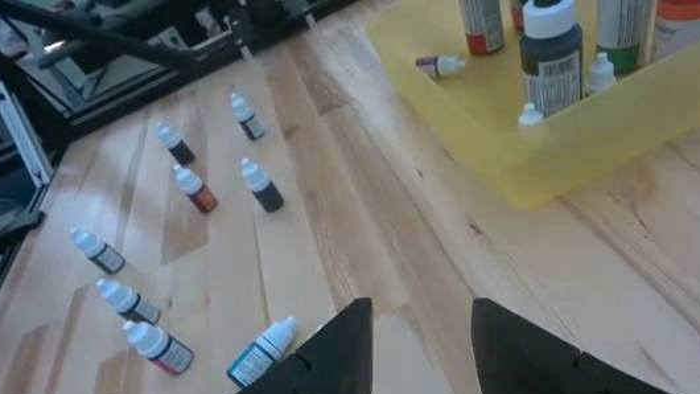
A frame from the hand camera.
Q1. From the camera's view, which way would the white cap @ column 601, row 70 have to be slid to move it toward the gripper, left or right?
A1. Left

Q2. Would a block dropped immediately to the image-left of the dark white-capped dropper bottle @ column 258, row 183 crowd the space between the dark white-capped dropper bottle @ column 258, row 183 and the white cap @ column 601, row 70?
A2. No

